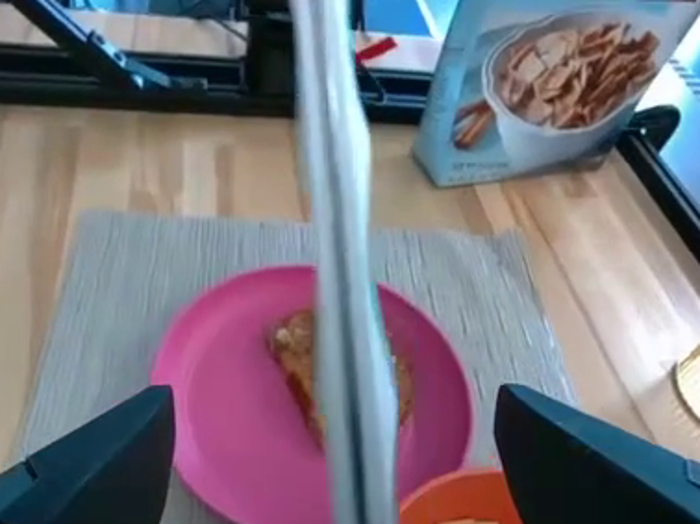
Robot, is the bowl at column 467, row 493 under 9.1 centimeters from your finger tips? Write 1 for yes and 0 for no. 0
Robot, is the brown toast slice at column 293, row 334 under 60 centimeters from your finger tips? Write 1 for yes and 0 for no. 1
